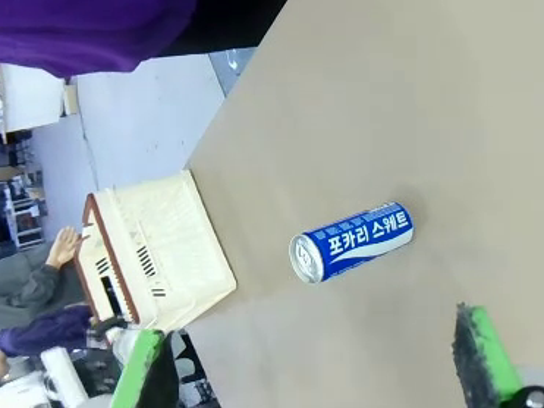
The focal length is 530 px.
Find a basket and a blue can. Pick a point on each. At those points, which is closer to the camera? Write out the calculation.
Basket: pixel (154, 250), depth ~ 90.4 cm
Blue can: pixel (352, 242), depth ~ 52.1 cm
Depths: 52.1 < 90.4
Closer: blue can
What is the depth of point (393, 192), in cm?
59.2
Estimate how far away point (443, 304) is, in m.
0.57
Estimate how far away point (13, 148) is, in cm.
604.5
